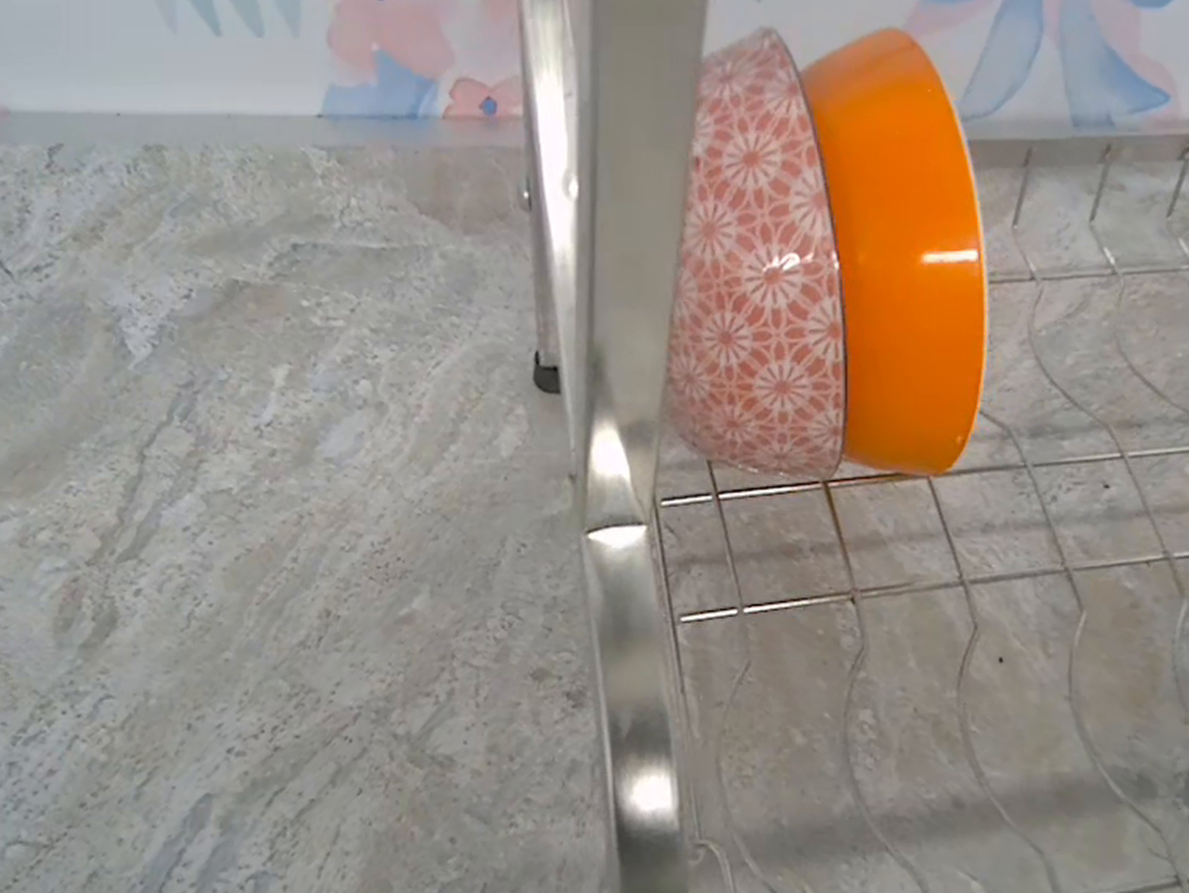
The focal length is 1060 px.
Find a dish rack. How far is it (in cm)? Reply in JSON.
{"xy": [1083, 724], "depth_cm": 34.2}
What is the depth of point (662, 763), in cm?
16.6
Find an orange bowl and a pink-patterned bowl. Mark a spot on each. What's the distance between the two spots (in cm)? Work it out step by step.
Orange bowl: at (894, 154), depth: about 25.5 cm
Pink-patterned bowl: at (758, 331), depth: about 25.4 cm
Offset in the image plane: about 5.2 cm
Depth offset = 25.5 - 25.4 = 0.1 cm
Straight-line distance = sqrt(offset in the image plane^2 + depth offset^2) = sqrt(5.2^2 + 0.1^2) = 5.2 cm
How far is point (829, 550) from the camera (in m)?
0.37
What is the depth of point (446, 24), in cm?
46.3
